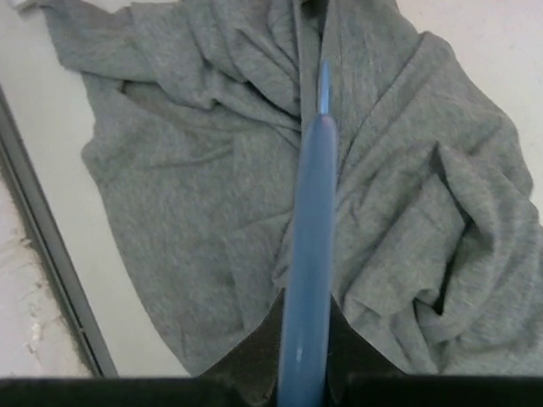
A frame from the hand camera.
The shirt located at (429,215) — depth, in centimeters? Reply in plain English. Relative to the camera, the shirt located at (429,215) sits at a depth of 24.9 cm.
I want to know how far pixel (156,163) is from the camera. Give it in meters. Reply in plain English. Pixel (156,163) has a depth from the camera of 0.350 m.
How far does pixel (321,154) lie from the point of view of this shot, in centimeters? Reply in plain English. Pixel (321,154) appears at a camera distance of 8.9 cm.
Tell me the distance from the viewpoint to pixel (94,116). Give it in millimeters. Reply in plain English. In camera coordinates, pixel (94,116) has a depth of 372 mm.
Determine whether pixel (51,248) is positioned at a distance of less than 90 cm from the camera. yes
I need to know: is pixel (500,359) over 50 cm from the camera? no
